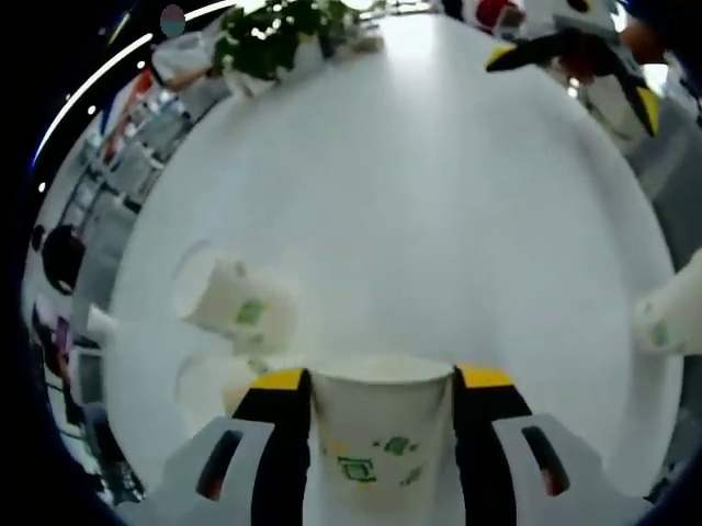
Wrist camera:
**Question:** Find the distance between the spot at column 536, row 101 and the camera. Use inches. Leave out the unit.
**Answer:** 8.6

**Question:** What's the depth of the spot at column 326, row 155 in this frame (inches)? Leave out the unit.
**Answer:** 9.7

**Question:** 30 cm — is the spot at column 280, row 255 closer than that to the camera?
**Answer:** yes

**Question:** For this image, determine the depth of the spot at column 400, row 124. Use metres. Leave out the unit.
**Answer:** 0.241

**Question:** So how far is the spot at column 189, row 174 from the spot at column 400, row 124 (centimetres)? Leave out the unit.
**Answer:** 49.0

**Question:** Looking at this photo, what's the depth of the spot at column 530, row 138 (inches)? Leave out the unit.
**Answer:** 7.5

